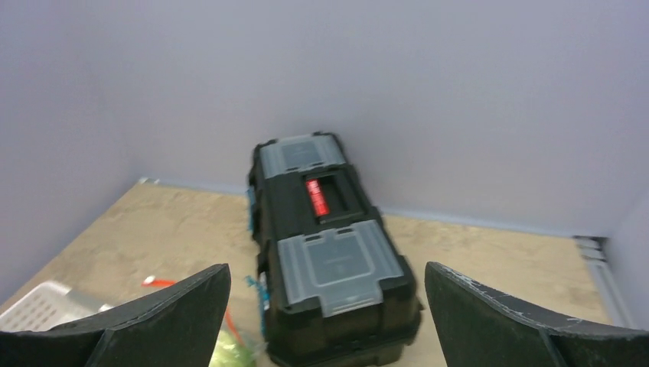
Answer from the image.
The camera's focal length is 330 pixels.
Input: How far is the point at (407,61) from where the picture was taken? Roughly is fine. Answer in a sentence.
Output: Seen from the camera, the point at (407,61) lies at a depth of 58 cm.
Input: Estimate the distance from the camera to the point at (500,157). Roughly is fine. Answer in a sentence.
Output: In this image, the depth of the point at (500,157) is roughly 65 cm.
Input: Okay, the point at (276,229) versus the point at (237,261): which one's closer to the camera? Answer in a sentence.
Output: In this photo, of the point at (276,229) and the point at (237,261), the one closer to the camera is the point at (276,229).
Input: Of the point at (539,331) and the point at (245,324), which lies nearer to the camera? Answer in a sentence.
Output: From the camera's viewpoint, the closer of the point at (539,331) and the point at (245,324) is the point at (539,331).
